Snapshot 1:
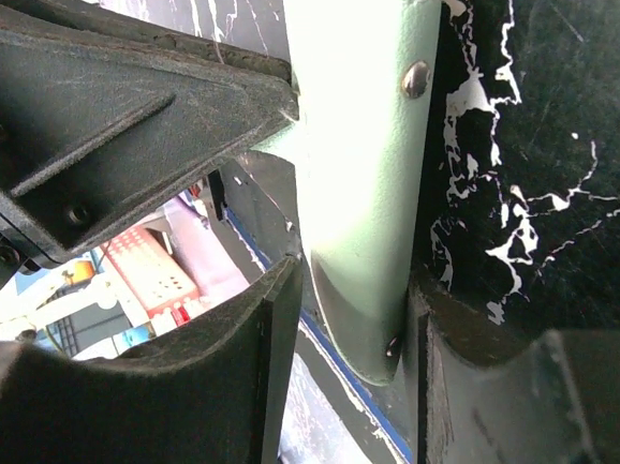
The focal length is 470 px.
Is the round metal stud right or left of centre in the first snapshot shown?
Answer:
right
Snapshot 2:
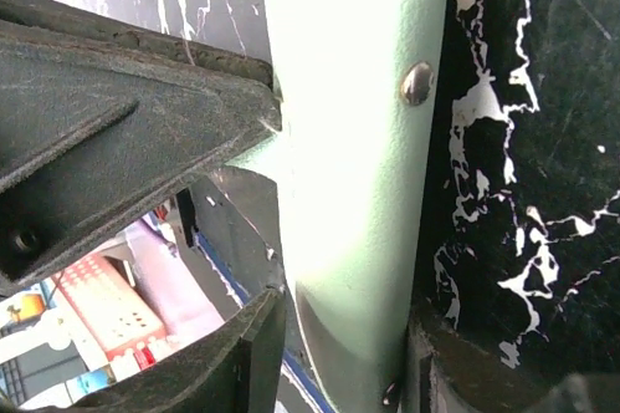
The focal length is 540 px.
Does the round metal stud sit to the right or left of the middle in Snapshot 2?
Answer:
right
